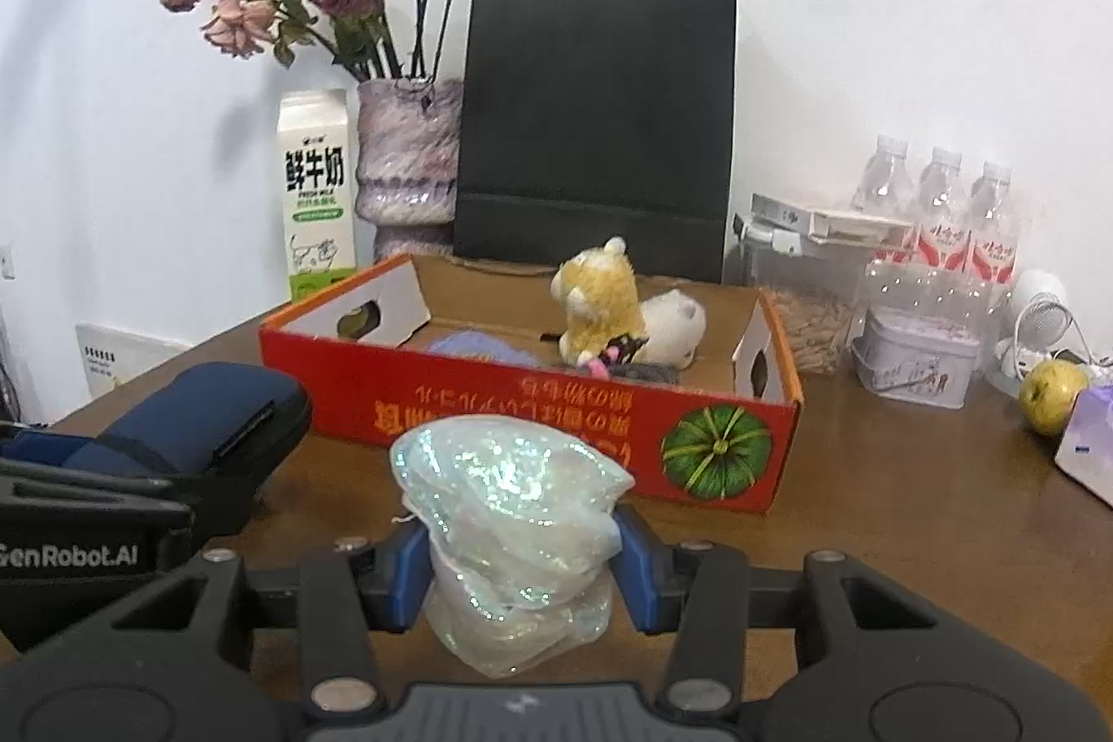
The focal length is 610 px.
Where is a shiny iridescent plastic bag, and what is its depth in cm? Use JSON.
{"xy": [515, 505], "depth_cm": 12.0}
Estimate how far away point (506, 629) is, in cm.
11.9
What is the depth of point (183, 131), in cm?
77.2
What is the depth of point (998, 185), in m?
0.441
